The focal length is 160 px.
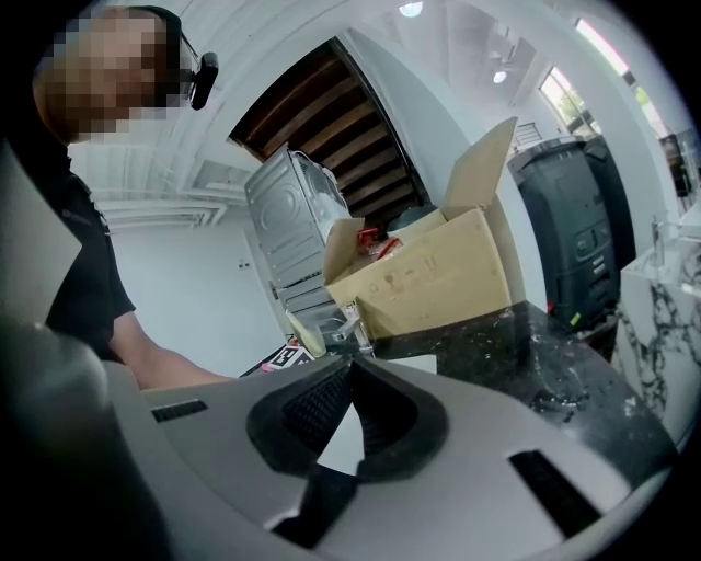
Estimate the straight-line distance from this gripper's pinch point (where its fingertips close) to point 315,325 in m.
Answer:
0.939

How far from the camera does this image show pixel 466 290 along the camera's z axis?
38.6cm

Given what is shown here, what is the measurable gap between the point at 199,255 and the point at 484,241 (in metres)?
2.727

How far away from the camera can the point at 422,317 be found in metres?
0.459

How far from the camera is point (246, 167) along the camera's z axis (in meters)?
1.493

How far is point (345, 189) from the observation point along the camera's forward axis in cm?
198.0

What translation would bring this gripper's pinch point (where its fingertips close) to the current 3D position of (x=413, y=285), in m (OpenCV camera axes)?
(0.173, -0.026, 0.327)

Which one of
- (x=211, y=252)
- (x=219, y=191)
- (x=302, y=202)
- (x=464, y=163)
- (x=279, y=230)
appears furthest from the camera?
(x=211, y=252)

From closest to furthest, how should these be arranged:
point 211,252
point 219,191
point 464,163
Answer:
point 464,163, point 219,191, point 211,252

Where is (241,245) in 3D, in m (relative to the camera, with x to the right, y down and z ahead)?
(-1.774, -0.470, 2.344)

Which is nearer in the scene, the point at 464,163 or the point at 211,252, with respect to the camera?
the point at 464,163

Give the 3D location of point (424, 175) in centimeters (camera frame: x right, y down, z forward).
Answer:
(84.1, -116.1, 167.4)

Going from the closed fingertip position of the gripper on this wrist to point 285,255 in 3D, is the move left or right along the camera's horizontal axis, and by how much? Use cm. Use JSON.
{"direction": "left", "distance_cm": 39.8}

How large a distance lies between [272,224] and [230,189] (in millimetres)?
1429

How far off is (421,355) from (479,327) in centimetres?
16.8

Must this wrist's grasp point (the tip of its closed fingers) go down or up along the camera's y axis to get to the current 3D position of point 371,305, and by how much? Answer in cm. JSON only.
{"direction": "down", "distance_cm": 4.1}

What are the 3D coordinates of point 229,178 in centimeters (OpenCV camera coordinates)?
(-160.1, -126.9, 168.0)

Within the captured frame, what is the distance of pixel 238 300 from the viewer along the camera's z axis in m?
2.041

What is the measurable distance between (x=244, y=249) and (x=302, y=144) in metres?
1.819

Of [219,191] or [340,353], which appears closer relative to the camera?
[340,353]

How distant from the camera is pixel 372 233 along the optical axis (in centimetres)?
88.0

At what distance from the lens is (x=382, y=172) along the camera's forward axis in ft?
5.972

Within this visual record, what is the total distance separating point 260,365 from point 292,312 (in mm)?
1643

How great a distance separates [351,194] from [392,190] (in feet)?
1.858

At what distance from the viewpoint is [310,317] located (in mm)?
983

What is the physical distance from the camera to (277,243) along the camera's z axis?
3.159ft

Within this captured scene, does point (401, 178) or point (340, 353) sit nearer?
point (340, 353)
